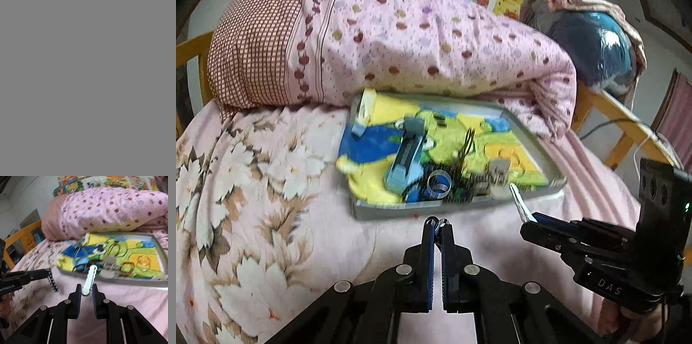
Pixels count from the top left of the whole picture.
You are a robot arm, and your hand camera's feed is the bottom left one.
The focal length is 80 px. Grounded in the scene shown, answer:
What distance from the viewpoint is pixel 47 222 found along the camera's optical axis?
442mm

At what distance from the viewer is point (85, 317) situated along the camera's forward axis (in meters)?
0.131

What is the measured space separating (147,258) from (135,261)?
5.3 cm

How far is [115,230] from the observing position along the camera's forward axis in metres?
0.323

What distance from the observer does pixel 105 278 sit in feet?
0.534

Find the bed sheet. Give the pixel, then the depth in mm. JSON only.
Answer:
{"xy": [126, 304], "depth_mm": 128}

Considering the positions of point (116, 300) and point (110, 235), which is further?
point (110, 235)

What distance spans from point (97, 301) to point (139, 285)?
13.5cm

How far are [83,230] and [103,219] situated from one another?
11.8 centimetres

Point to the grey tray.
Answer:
(162, 253)

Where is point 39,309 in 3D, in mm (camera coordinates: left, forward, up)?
(46, 60, -49)

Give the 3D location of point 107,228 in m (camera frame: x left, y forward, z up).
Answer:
(-0.101, 0.318, 0.139)

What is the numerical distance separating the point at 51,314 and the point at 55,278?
199 mm

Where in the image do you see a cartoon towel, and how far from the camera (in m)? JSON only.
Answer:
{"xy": [146, 253], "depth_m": 0.216}

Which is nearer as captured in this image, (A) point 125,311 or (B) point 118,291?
(A) point 125,311

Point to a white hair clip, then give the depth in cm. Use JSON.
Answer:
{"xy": [89, 279], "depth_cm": 12.9}

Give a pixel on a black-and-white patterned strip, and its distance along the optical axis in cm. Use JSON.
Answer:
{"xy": [52, 279], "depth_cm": 15.6}

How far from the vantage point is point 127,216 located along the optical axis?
0.229 meters

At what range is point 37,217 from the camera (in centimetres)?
118.8

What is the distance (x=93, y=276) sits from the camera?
0.438 ft

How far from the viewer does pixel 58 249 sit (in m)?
0.437

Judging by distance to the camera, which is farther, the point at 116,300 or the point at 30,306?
the point at 30,306
